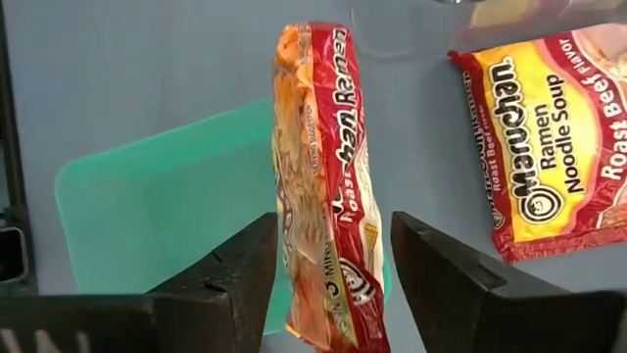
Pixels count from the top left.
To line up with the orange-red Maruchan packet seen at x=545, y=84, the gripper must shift right.
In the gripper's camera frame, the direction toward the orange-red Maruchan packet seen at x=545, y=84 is up.
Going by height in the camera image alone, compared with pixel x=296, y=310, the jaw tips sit higher.
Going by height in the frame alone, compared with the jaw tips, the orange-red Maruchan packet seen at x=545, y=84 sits higher.
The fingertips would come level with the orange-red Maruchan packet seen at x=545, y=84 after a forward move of 9.3 centimeters.
